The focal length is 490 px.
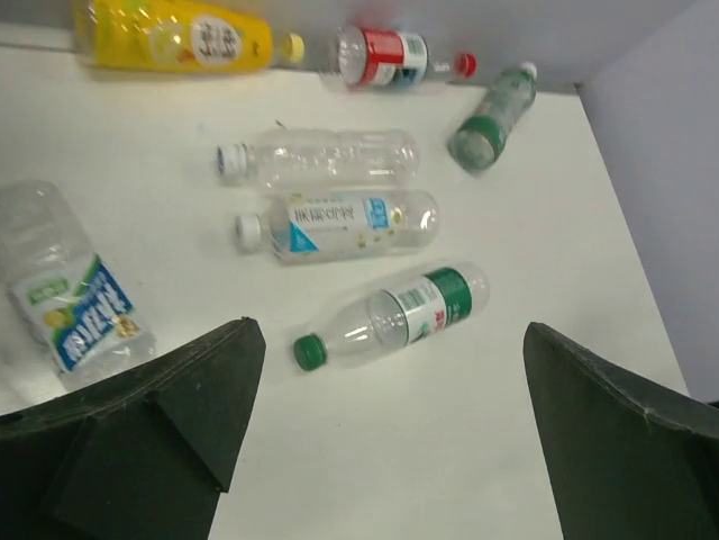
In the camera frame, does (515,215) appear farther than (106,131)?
Yes

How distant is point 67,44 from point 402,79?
0.348m

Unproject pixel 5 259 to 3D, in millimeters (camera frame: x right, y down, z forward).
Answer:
(-242, -7, 356)

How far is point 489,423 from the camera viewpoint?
552 millimetres

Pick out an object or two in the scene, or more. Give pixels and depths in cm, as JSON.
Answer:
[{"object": "green-capped bottle", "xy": [396, 315], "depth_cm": 47.0}, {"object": "green bottle", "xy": [492, 118], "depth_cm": 61.7}, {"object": "red-labelled bottle", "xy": [384, 56], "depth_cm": 56.9}, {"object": "yellow bottle", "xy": [182, 34], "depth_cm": 46.1}]

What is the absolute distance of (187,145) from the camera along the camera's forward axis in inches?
19.49

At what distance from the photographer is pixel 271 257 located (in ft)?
1.636

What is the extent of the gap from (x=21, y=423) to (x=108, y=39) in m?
0.446

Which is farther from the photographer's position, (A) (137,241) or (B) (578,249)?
(B) (578,249)

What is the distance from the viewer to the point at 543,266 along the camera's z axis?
0.666 m

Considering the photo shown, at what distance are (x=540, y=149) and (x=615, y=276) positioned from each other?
232 millimetres

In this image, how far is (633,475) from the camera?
0.072m

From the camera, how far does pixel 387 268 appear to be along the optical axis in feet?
1.815

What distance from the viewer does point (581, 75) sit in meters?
0.823

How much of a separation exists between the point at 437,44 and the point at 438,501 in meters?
0.560

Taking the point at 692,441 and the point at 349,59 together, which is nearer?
the point at 692,441

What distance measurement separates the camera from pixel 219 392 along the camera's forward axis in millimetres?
121

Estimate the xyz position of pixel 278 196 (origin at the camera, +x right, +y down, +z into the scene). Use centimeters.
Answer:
(-8.4, -7.7, 52.2)
